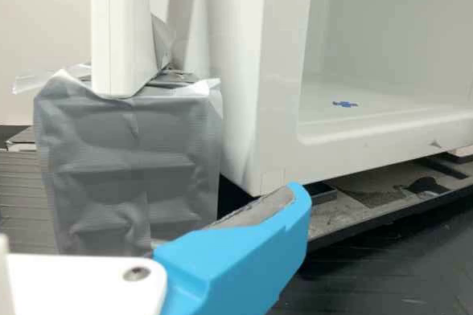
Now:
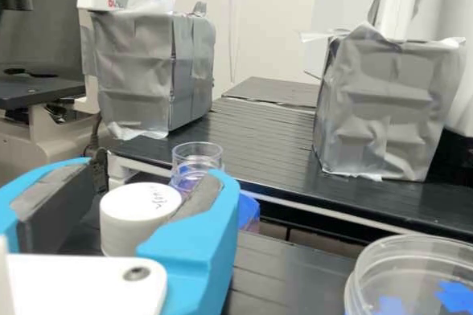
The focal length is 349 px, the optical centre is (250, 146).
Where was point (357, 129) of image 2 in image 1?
[102, 219]
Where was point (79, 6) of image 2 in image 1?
out of view
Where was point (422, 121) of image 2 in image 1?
[190, 192]
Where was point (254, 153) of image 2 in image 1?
out of view
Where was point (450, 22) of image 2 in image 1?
[217, 51]
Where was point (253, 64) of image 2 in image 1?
hidden
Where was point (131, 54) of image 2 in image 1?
out of view
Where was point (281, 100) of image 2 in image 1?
hidden
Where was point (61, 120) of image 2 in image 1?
out of view
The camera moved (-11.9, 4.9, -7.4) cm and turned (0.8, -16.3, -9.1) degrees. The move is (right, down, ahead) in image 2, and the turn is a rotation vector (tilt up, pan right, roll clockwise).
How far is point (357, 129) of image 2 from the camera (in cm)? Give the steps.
Match in image 1: (102, 219)
Lens distortion: small
Corrected for the turn = (102, 219) rotated by (-0.8, 16.3, 9.1) degrees = (199, 203)
Disparity in x = 199 - 357 = -158 px
Pixels from centre = 199 - 250 = -51 px
Depth = (focal length * move right - pixels from centre * move ahead) / disparity = (349 * (-11.9) - (-51) * (-7.4)) / (-158) = (-4153.1 - 377.4) / (-158) = -4530.5 / (-158) = 28.7 cm
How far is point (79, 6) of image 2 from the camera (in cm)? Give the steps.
Match in image 1: out of view, so can't triangulate
Depth by eye ≈ 32.1 cm
